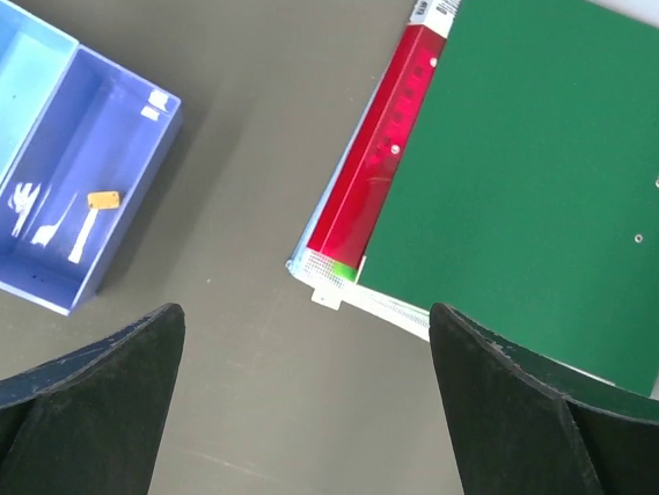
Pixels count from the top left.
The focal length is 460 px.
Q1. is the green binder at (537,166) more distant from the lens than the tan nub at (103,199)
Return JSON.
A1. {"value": true}

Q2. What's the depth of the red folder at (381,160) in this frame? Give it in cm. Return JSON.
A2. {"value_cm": 40.1}

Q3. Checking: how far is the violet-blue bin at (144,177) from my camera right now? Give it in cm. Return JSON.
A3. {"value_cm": 32.7}

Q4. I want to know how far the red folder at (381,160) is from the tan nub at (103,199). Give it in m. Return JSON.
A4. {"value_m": 0.229}

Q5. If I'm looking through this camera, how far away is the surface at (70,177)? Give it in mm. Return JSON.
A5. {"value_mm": 357}

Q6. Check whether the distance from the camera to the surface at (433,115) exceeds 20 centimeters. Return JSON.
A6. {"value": true}

